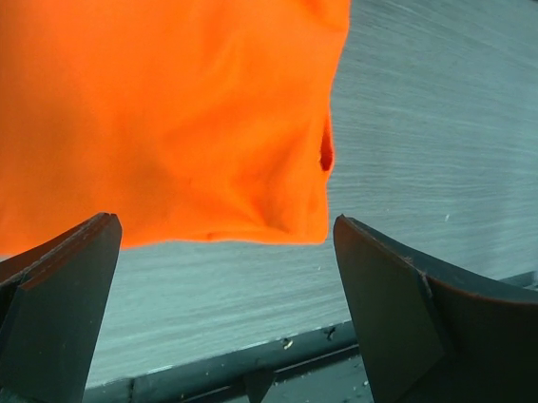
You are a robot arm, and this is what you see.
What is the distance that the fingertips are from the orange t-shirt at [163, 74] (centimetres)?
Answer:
~8.7 cm.
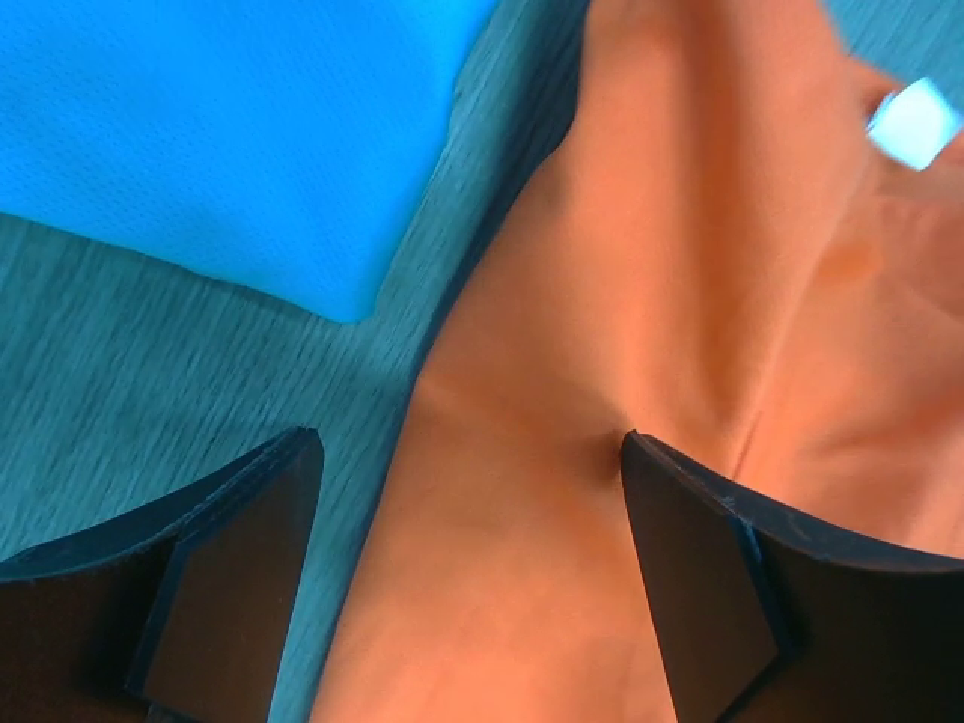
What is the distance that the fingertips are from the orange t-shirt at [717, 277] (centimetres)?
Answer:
~6.9 cm.
